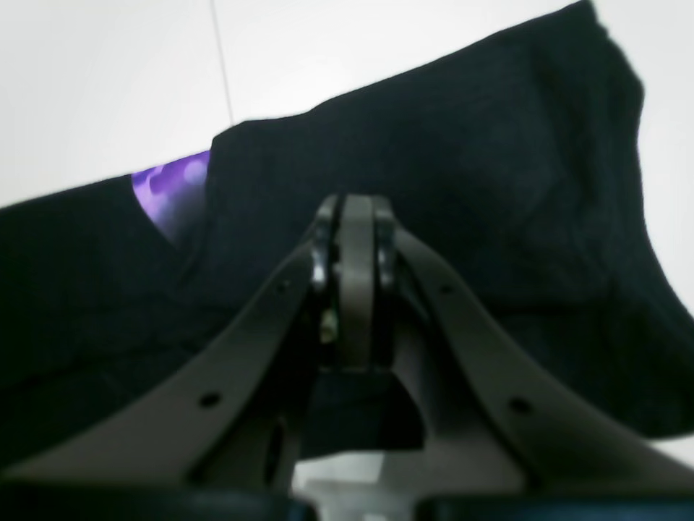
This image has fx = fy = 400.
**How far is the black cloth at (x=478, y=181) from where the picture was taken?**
18.9 cm

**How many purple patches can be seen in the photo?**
One.

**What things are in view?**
A dark cloth, a purple patterned patch, a white surface and a dark gripper.

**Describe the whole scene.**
A dark, folded piece of fabric lies spread across a white surface, with a small purple patch with light spots showing at its upper left edge. A dark gripper reaches in from the bottom of the view, in front of the fabric. The gripper looks blurry because it is close to the camera.

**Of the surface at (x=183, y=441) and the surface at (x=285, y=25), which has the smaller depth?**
the surface at (x=183, y=441)

